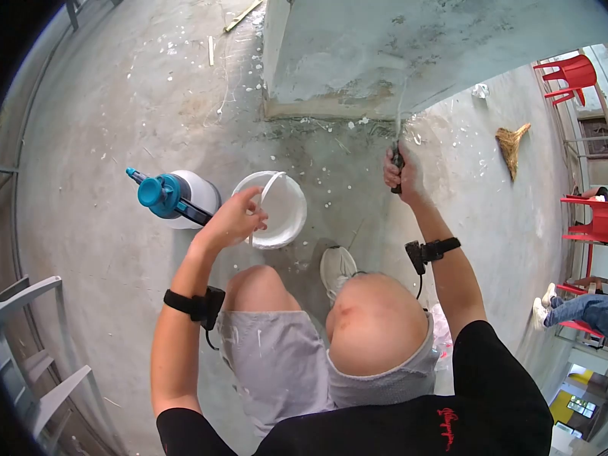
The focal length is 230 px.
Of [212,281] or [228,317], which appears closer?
[228,317]

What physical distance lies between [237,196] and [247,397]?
35.6cm

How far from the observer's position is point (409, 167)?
39.3 cm

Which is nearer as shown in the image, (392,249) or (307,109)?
(307,109)

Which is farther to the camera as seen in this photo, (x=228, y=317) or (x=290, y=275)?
(x=290, y=275)

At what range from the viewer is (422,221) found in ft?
1.353

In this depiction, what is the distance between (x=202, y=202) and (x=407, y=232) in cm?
63.5

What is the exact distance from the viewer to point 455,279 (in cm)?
31.9

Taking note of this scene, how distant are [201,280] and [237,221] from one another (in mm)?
104

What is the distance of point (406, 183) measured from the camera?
1.352 ft

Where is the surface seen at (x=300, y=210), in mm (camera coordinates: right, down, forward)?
(-8, -41, 552)

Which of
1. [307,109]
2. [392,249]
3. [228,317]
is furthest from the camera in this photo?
[392,249]

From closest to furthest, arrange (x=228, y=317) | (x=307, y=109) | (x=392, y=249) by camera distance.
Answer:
(x=228, y=317) < (x=307, y=109) < (x=392, y=249)

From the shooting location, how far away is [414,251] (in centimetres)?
43.5

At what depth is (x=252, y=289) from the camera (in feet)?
1.230

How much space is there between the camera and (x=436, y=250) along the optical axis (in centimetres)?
37.7

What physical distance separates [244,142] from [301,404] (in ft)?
2.185

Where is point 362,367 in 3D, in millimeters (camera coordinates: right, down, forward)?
(52, 131, 187)

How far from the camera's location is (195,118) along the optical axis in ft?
1.996

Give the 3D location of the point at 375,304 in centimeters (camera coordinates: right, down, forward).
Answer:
(7.0, 7.6, 21.5)

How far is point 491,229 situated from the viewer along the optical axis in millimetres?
890

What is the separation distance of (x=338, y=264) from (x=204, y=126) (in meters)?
0.577

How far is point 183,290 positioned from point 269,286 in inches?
5.86
